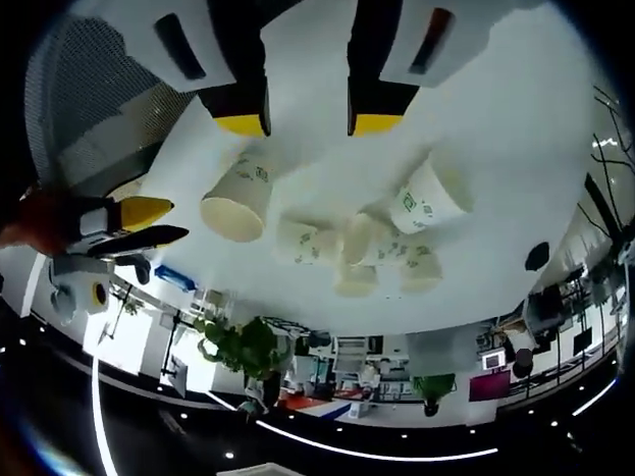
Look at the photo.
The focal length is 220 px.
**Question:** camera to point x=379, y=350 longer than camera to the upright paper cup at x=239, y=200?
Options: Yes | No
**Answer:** Yes

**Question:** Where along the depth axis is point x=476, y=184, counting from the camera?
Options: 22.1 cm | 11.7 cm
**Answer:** 22.1 cm

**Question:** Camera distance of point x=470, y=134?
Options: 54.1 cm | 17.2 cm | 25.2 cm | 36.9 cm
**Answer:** 17.2 cm

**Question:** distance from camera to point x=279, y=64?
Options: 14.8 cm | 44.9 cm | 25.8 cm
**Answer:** 14.8 cm

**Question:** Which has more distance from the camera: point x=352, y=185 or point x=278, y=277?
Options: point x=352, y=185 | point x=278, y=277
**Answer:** point x=278, y=277

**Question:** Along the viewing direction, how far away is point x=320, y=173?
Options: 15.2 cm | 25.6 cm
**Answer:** 25.6 cm

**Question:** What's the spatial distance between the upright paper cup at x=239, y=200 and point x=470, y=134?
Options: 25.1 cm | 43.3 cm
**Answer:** 25.1 cm

